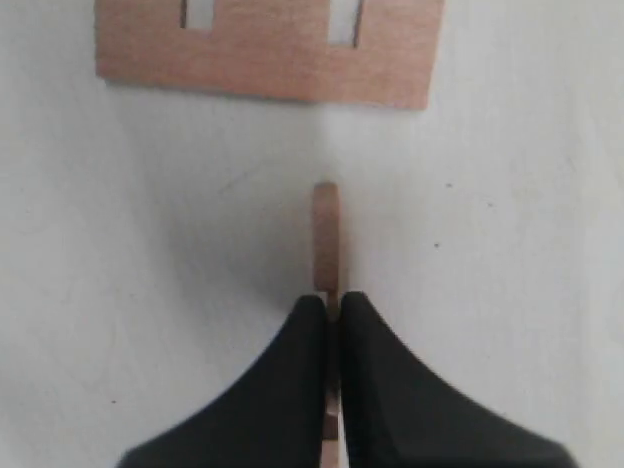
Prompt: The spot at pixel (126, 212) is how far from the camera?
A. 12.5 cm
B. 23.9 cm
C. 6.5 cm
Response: A.

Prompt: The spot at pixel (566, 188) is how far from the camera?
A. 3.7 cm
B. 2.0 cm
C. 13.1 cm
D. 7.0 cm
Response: C.

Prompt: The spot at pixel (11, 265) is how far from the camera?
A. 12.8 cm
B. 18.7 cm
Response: A.

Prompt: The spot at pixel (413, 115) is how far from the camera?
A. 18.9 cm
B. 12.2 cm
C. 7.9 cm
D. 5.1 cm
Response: B.

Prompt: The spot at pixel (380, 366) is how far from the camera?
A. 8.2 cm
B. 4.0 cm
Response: A.

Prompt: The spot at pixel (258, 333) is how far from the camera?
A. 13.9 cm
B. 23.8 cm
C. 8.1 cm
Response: A.

